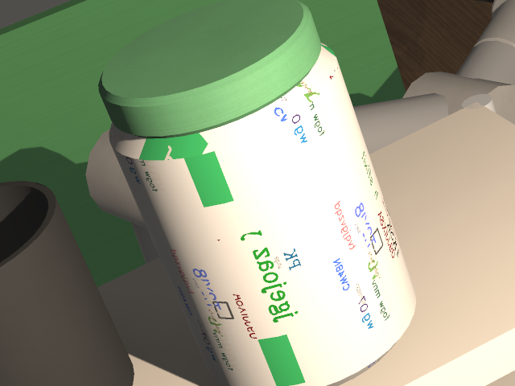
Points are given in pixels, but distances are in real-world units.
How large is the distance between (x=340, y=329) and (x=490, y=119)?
0.184 m

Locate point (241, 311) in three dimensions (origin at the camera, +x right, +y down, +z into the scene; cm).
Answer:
(-0.6, 4.0, 47.8)

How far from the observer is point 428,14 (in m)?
4.056

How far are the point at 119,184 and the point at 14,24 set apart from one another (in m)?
0.512

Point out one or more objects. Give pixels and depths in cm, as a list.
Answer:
- jar [259, 194]: 45.4 cm

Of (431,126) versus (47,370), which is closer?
(47,370)

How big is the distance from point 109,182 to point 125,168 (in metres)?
0.517

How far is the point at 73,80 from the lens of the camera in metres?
1.459

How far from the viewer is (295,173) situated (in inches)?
17.94

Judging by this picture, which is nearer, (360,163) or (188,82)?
(188,82)

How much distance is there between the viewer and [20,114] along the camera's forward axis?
146.0 centimetres

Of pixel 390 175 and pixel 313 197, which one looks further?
pixel 390 175

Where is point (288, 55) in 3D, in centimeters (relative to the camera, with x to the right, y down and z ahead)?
(1.0, -4.4, 44.9)

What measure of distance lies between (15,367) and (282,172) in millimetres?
123

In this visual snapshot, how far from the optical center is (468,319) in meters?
0.506

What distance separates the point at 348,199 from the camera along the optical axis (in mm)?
472

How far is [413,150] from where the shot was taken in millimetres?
628

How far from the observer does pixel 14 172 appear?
1484 mm
